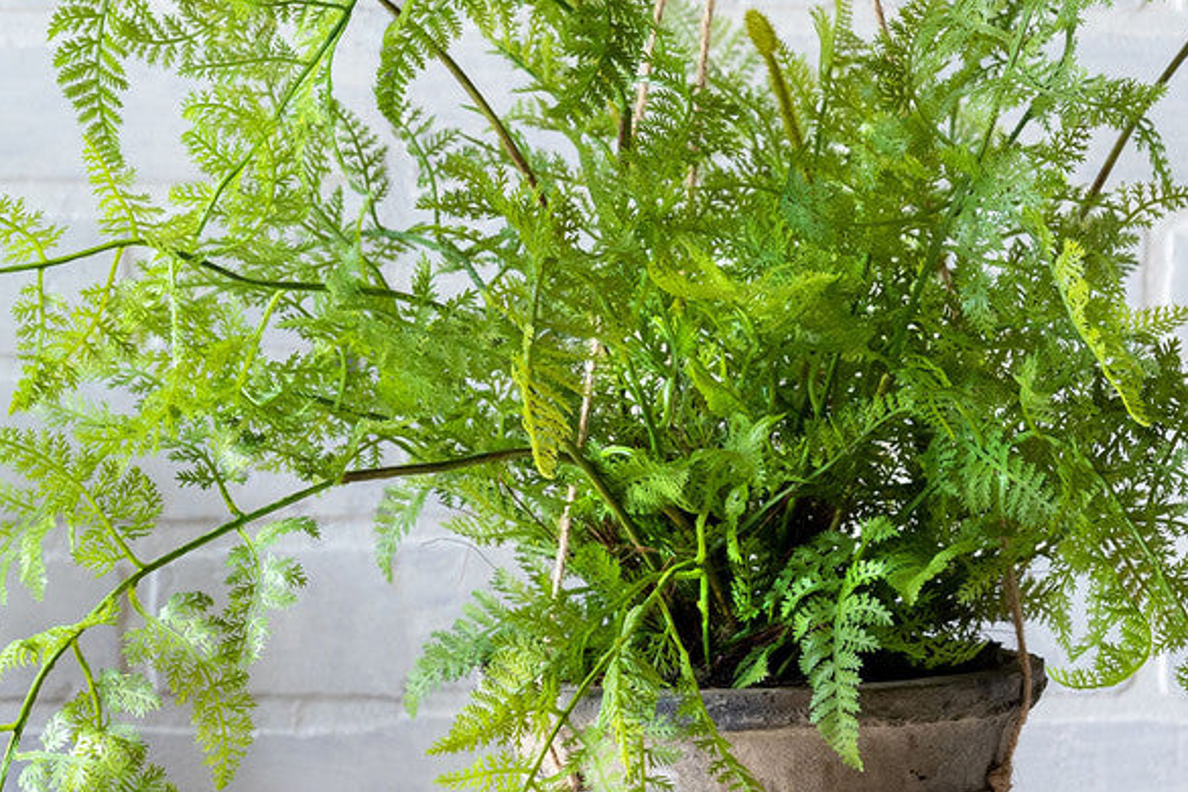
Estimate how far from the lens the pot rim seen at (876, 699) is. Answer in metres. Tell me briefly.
The pot rim seen at (876, 699) appears at a camera distance of 1.215 metres.

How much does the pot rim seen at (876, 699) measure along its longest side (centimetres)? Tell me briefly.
The maximum extent of the pot rim seen at (876, 699) is roughly 14.9 centimetres.

